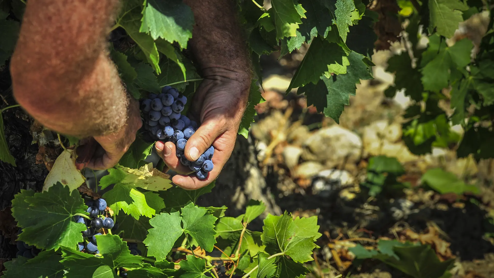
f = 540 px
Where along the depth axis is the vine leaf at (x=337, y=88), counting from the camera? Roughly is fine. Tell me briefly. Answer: Estimated at 93 centimetres.
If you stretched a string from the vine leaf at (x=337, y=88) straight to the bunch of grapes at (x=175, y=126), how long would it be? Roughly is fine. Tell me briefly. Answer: Approximately 32 centimetres.
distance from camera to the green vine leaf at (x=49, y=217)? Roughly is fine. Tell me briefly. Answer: Looks like 71 centimetres.
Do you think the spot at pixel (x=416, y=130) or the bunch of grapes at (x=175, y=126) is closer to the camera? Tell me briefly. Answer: Closer: the bunch of grapes at (x=175, y=126)
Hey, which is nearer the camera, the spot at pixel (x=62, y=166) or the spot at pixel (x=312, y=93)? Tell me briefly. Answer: The spot at pixel (x=62, y=166), I think.
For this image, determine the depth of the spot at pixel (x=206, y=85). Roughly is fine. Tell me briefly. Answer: 80 centimetres or so.
